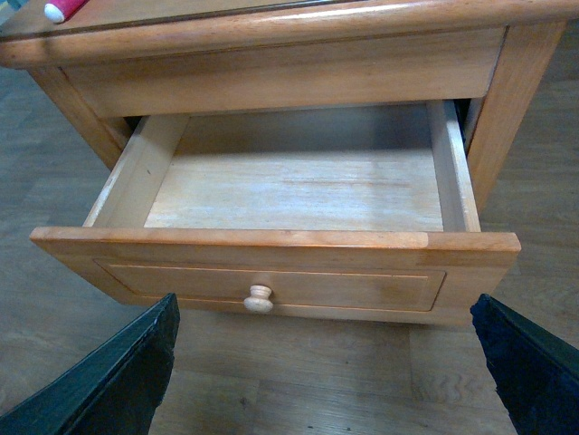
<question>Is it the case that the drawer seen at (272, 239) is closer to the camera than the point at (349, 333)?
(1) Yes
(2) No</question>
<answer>1</answer>
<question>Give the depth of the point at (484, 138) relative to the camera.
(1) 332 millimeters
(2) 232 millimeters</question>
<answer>1</answer>
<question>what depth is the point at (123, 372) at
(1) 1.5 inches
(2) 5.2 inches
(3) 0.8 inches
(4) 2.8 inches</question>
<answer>4</answer>
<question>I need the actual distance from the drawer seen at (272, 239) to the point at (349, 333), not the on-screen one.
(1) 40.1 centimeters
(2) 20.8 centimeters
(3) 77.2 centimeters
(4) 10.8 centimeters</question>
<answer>1</answer>
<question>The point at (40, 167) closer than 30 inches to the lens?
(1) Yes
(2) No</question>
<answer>2</answer>
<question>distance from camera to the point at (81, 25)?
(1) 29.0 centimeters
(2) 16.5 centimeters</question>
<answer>1</answer>
